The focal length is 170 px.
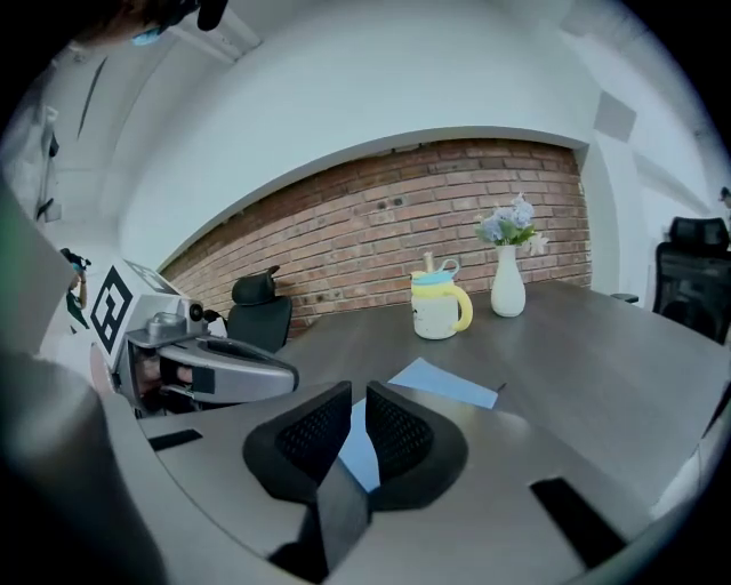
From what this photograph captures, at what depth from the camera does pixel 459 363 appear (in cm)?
30.3

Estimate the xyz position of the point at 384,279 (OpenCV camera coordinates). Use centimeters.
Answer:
(10.3, -8.4, 78.2)

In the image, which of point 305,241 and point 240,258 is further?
point 240,258

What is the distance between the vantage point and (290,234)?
825mm

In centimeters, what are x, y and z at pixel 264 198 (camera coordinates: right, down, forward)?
(-54.2, -55.4, 80.5)

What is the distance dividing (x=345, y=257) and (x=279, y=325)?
0.419 metres

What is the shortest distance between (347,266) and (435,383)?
0.644 metres

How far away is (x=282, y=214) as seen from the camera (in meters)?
0.808

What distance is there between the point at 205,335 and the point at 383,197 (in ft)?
2.569

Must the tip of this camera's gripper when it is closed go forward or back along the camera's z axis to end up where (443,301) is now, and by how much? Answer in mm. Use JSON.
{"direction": "forward", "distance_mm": 278}

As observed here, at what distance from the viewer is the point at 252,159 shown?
0.627 metres

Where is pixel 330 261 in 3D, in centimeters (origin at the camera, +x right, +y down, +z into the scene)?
(-15.1, -17.7, 81.5)

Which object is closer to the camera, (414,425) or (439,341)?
(414,425)

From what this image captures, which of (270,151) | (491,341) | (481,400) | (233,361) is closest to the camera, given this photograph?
(233,361)

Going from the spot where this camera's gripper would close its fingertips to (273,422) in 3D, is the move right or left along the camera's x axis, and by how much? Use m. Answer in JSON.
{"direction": "left", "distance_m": 0.027}

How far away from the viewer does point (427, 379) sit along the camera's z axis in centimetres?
28.0

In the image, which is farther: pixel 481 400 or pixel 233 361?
pixel 481 400

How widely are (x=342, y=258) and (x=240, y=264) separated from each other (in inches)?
26.76

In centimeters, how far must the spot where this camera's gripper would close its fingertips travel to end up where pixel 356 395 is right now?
21.7

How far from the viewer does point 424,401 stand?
0.250ft

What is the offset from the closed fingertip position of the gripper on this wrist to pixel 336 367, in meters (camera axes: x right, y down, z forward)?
(-0.054, 0.114, 0.285)

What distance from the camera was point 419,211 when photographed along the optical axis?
681 millimetres

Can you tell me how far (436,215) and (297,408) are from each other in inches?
31.82

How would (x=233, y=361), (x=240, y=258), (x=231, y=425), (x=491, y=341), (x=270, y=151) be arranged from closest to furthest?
(x=231, y=425), (x=233, y=361), (x=491, y=341), (x=270, y=151), (x=240, y=258)

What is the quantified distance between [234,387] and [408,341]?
41.3 cm

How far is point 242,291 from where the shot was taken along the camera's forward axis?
29.42 inches

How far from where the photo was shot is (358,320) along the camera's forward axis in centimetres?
69.3
